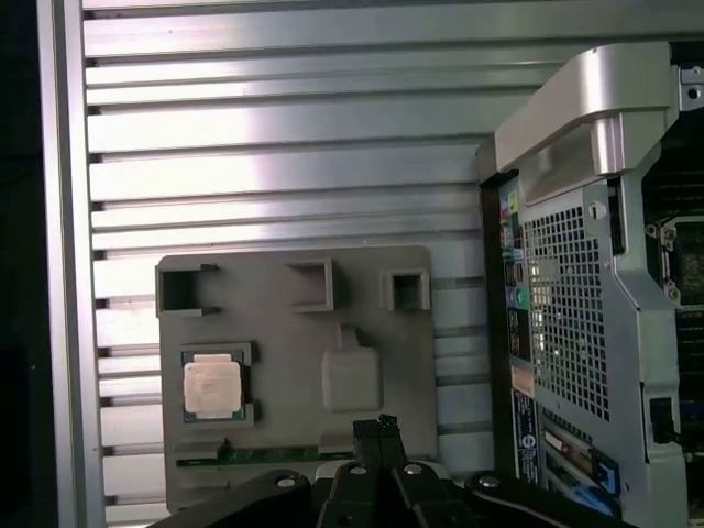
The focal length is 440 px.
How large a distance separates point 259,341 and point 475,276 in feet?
0.603

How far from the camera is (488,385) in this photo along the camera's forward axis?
357 millimetres

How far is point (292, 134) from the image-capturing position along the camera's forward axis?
35.9 centimetres

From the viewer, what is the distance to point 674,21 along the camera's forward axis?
36.8 centimetres

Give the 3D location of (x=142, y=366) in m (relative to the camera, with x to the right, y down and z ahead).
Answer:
(-0.168, 0.080, 0.353)

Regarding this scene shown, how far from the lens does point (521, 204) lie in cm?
30.4

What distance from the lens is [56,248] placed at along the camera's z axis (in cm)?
35.2

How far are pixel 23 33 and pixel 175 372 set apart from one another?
1.332 metres

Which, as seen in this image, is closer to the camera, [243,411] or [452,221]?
[243,411]

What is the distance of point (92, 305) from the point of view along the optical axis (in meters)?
0.353

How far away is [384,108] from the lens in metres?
0.362

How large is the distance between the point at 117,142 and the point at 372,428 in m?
0.326

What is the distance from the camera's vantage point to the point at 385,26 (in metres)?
0.363

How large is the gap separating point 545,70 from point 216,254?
0.314 m

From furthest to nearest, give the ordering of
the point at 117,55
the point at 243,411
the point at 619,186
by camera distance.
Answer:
1. the point at 117,55
2. the point at 243,411
3. the point at 619,186

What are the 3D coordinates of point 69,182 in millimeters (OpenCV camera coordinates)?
(-230, -71, 355)

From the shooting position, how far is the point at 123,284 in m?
0.354

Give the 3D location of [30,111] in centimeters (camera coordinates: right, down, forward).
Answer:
(-86.8, -42.6, 117.3)

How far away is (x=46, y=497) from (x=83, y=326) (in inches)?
45.50

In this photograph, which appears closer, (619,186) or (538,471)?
(619,186)

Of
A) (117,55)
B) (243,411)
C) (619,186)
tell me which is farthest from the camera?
(117,55)

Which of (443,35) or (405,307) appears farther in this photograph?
(443,35)

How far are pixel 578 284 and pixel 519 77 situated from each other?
0.696 ft
